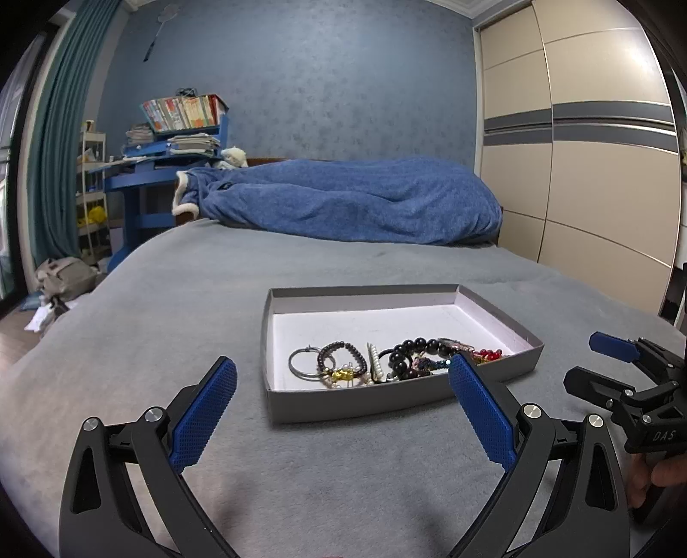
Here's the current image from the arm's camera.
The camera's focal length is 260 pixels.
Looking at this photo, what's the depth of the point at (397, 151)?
68.4 inches

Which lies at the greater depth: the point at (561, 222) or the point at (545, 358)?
the point at (561, 222)

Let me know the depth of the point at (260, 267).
20.9 inches

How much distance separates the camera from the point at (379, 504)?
4.6 inches

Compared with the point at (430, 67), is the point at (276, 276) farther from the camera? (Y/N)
N

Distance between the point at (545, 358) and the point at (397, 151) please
71.8 inches

